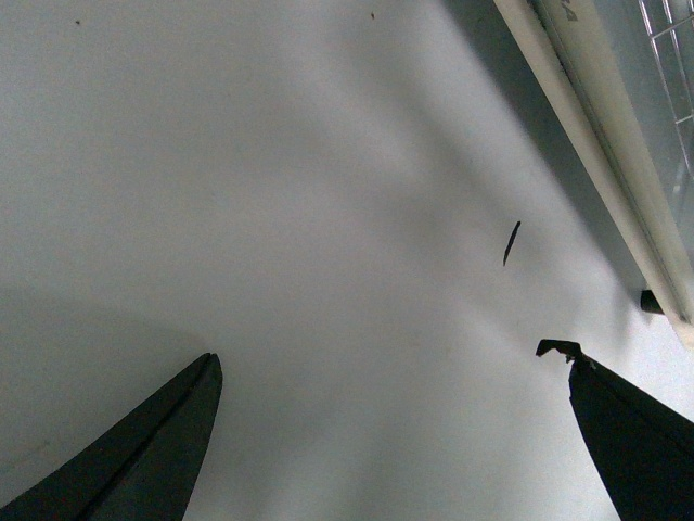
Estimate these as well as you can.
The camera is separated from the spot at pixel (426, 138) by 144 millimetres.
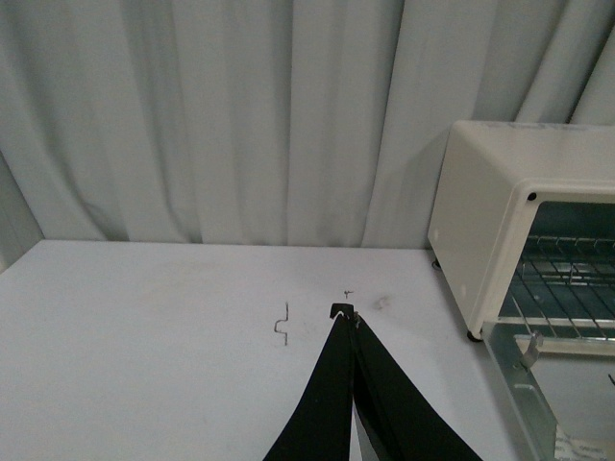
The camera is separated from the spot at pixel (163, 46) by 440 millimetres.
